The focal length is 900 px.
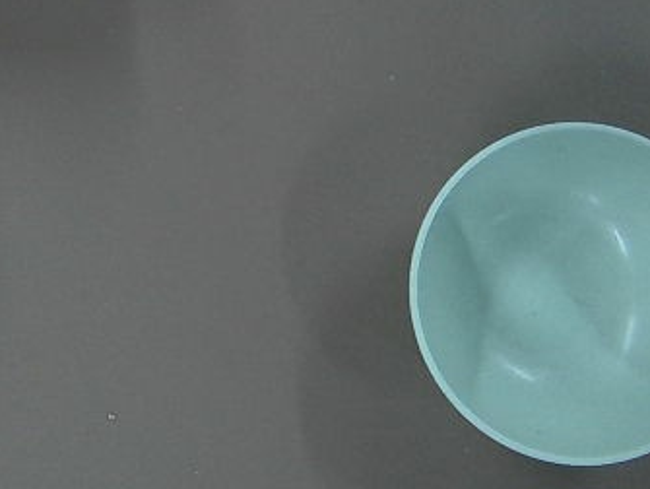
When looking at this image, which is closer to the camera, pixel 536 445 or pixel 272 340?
pixel 536 445

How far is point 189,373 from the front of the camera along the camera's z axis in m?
0.405

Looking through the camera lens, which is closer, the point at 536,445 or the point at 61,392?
the point at 536,445

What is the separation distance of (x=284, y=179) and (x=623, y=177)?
147 millimetres

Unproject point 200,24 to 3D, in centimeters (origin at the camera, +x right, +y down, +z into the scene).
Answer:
(-5.8, -10.2, 41.3)

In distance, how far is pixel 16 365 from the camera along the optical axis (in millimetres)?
398

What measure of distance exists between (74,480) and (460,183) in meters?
0.213

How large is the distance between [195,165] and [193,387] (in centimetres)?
10.0

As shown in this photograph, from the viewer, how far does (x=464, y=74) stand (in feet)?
1.392

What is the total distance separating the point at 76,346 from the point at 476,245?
18.7 centimetres

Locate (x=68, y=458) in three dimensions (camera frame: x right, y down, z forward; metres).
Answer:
(-0.114, 0.095, 0.398)

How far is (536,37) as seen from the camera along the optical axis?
428mm

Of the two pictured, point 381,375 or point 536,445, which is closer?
point 536,445

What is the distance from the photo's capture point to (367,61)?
0.420 m

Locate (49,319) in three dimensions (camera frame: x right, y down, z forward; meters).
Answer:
(-0.124, 0.034, 0.401)

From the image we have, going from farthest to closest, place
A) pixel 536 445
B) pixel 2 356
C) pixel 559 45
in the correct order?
pixel 559 45 → pixel 2 356 → pixel 536 445

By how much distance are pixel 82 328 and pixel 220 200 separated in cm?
8.5

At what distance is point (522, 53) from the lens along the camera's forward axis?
0.427 metres

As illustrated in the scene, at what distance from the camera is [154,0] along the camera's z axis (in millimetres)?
412

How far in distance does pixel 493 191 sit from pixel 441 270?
4.2 centimetres

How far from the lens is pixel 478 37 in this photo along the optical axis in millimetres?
425

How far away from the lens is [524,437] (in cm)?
37.5

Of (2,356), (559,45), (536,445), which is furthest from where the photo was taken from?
(559,45)
